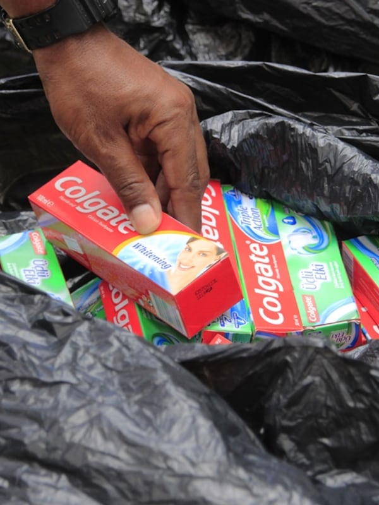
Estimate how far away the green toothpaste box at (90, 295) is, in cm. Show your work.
Endpoints: (97, 277), (97, 318)
Physical span ≈ 5.3 cm
Span in the image = 318 - 277 = 41 px
Focal length ≈ 700 px
Depth = focal length × physical span / span in the image = 700 × 5.3 / 41 = 90.5 cm
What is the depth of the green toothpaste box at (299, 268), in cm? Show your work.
Endpoints: (222, 186), (354, 346)
Physical span ≈ 26.1 cm
Span in the image = √((354 - 222)² + (346 - 186)²) = 207 px
Depth = focal length × physical span / span in the image = 700 × 26.1 / 207 = 88.3 cm
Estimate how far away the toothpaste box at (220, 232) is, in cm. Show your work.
Endpoints: (218, 181), (216, 344)
Physical span ≈ 21.2 cm
Span in the image = √((218 - 216)² + (344 - 181)²) = 163 px
Depth = focal length × physical span / span in the image = 700 × 21.2 / 163 = 91.0 cm
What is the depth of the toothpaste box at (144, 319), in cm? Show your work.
Endpoints: (99, 286), (198, 342)
Physical span ≈ 13.6 cm
Span in the image = √((198 - 99)² + (342 - 286)²) = 114 px
Depth = focal length × physical span / span in the image = 700 × 13.6 / 114 = 83.5 cm
